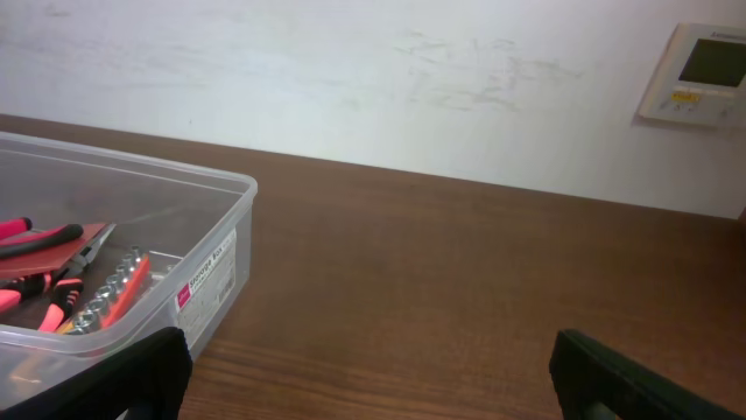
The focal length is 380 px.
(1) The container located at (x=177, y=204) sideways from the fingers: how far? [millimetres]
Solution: left by 176 mm
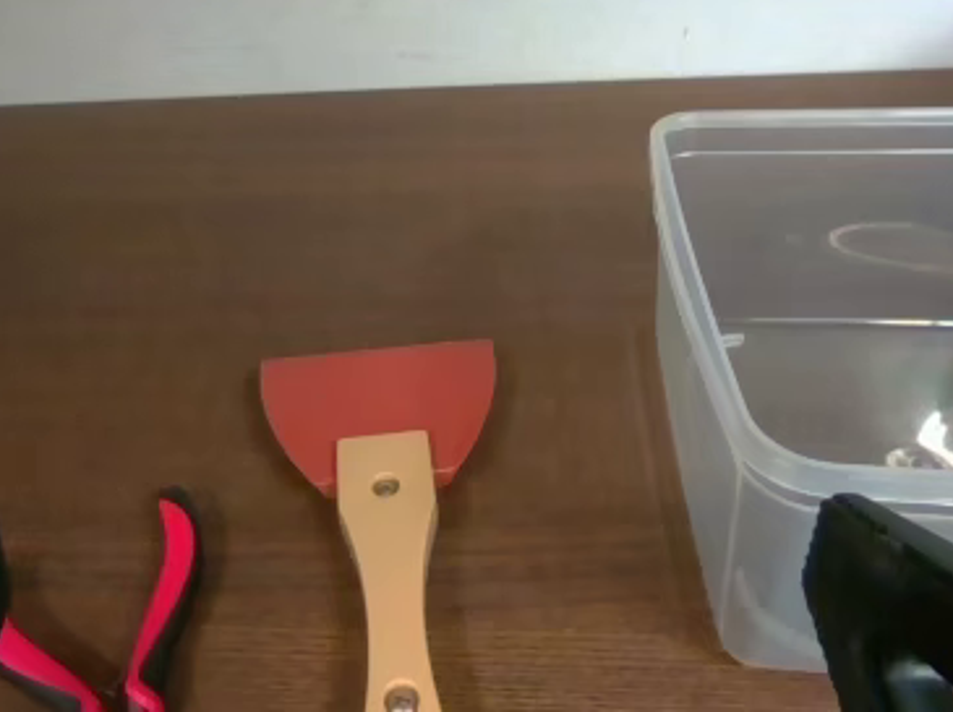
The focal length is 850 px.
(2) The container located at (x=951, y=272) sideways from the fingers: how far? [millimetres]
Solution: right by 220 mm
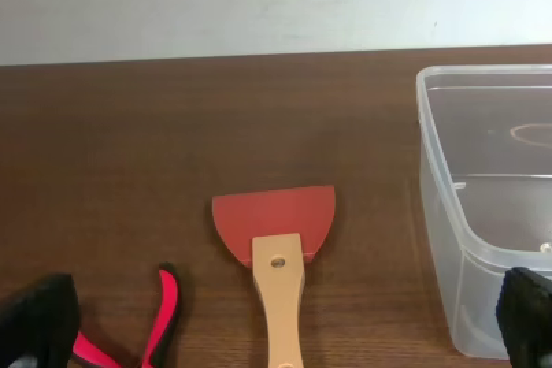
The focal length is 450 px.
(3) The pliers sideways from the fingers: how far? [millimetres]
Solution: left by 114 mm
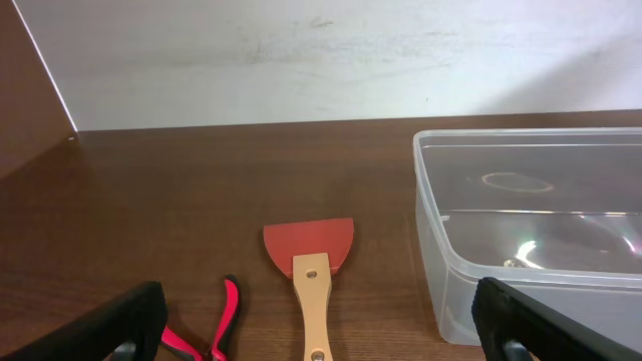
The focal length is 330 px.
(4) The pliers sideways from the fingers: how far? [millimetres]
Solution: left by 116 mm
